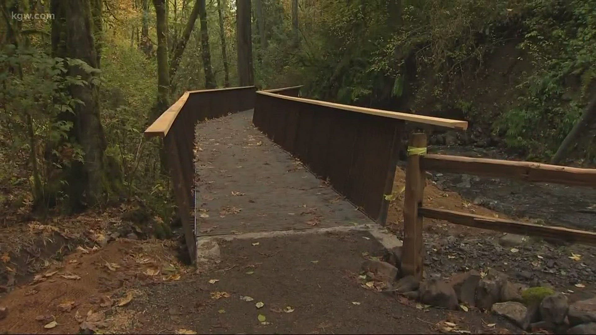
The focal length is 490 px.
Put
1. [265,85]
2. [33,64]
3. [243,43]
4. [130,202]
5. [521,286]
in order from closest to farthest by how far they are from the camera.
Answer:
[521,286], [33,64], [130,202], [243,43], [265,85]

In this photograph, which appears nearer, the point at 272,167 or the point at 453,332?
the point at 453,332

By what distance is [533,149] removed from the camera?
13.1 meters

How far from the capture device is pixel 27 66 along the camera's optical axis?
719 cm

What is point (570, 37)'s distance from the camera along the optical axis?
45.4 ft

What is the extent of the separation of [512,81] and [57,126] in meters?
13.3

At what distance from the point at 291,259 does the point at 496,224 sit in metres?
1.89

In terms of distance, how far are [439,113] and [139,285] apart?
48.1 ft

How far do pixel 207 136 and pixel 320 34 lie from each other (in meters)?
13.7

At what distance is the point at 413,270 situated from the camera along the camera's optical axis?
426 cm

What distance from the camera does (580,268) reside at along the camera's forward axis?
660cm

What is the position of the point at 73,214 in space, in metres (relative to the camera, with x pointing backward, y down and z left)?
(-7.12, 0.67, 3.25)

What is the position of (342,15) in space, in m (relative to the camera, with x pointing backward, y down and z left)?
(-22.69, -6.97, -2.05)

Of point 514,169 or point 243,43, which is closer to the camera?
point 514,169

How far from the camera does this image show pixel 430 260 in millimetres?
6004

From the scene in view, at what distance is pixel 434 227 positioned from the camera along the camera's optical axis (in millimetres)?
7406

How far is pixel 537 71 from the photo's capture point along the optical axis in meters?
14.3

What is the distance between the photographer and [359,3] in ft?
70.7

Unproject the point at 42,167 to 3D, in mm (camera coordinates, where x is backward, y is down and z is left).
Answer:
(-7246, -7, 3760)

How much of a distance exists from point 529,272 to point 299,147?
4.96 metres

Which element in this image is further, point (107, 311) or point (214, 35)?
point (214, 35)

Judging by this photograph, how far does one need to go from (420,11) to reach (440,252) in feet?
47.4

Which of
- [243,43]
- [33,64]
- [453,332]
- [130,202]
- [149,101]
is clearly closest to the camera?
[453,332]
